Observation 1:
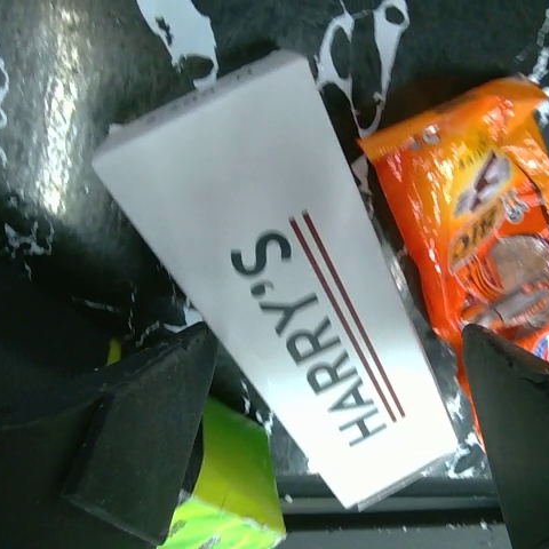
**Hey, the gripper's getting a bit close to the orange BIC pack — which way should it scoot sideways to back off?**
Left.

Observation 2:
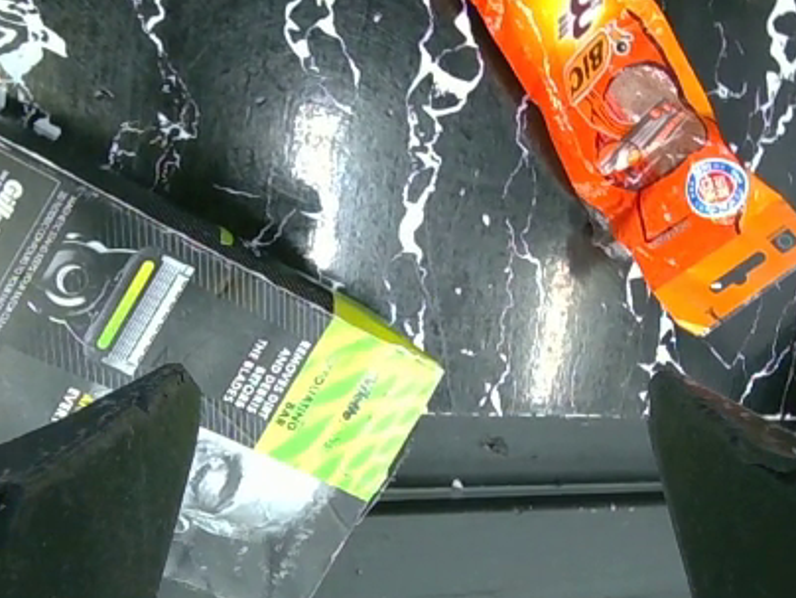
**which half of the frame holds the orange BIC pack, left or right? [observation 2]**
Right.

